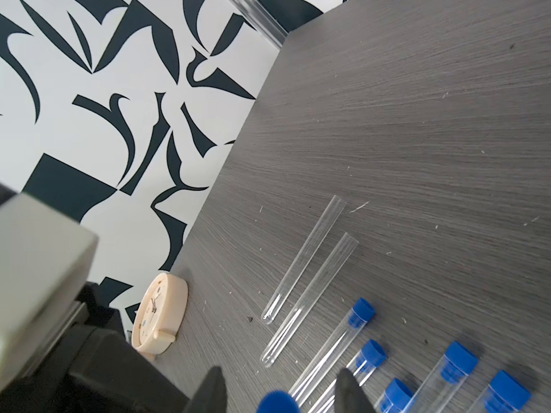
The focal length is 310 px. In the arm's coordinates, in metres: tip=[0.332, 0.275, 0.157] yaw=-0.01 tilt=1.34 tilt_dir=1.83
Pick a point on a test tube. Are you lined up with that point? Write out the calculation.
Test tube: at (505, 396)
Spot straight below the gripper: (291, 380)
Gap right in the picture ≈ 0.018 m
Gap up in the picture ≈ 0.015 m (measured parallel to the ground, though from here the point appears below the landing spot)
Picture right, in the arm's axes = (cos(yaw), sin(yaw)) = (cos(-0.01), sin(-0.01)) = (1.000, -0.010)
Picture up, in the arm's axes = (-sin(yaw), cos(yaw)) = (0.010, 1.000)
Move = gap right × picture right + gap up × picture up = 0.018 × (1.000, -0.010) + 0.015 × (0.010, 1.000) = (0.018, 0.015) m
New position = tip + move = (0.332, 0.275) + (0.018, 0.015) = (0.350, 0.290) m
Length of the move = √(0.018² + 0.015²) = 0.023 m
Lined up (within 0.02 m)? 0.023 ≥ 0.02, so no
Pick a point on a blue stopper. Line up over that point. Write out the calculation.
Blue stopper: at (462, 362)
Spot straight below the gripper: (291, 380)
Gap right in the picture ≈ 0.003 m
Gap up in the picture ≈ 0.034 m
Picture right, in the arm's axes = (cos(yaw), sin(yaw)) = (cos(-0.01), sin(-0.01)) = (1.000, -0.010)
Picture up, in the arm's axes = (-sin(yaw), cos(yaw)) = (0.010, 1.000)
Move = gap right × picture right + gap up × picture up = 0.003 × (1.000, -0.010) + 0.034 × (0.010, 1.000) = (0.003, 0.034) m
New position = tip + move = (0.332, 0.275) + (0.003, 0.034) = (0.335, 0.309) m
Length of the move = √(0.003² + 0.034²) = 0.034 m
Already lined up (within 0.02 m)? 0.034 ≥ 0.02, so no
